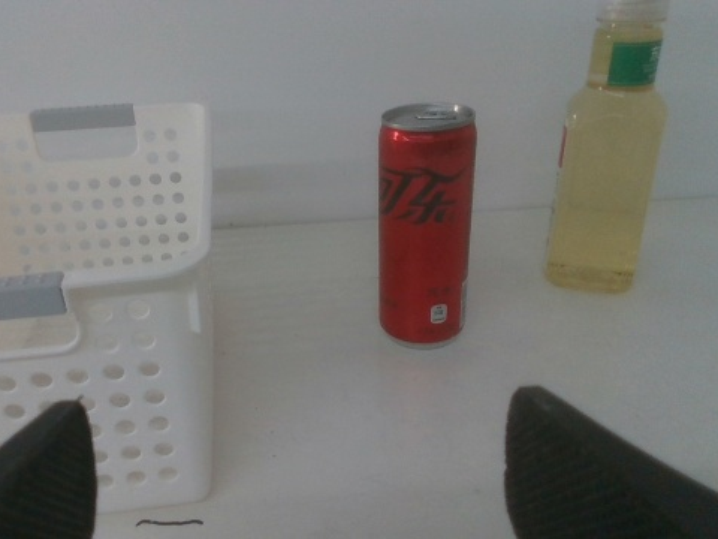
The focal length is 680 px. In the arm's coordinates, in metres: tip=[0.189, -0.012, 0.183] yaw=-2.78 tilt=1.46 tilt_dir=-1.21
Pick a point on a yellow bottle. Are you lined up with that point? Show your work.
Yellow bottle: at (609, 150)
Spot straight below the gripper: below the picture
Error right in the picture ≈ 0.215 m
Error up in the picture ≈ 0.334 m
Picture right, in the arm's axes = (cos(yaw), sin(yaw)) = (cos(-2.78), sin(-2.78)) = (-0.935, -0.354)
Picture up, in the arm's axes = (-sin(yaw), cos(yaw)) = (0.354, -0.935)
Move = error right × picture right + error up × picture up = 0.215 × (-0.935, -0.354) + 0.334 × (0.354, -0.935) = (-0.083, -0.388) m
Goal = tip + move = (0.189, -0.012) + (-0.083, -0.388) = (0.106, -0.400) m
Length of the move = √((-0.083)² + (-0.388)²) = 0.397 m
Lined up (within 0.02 m)? 0.397 ≥ 0.02, so no
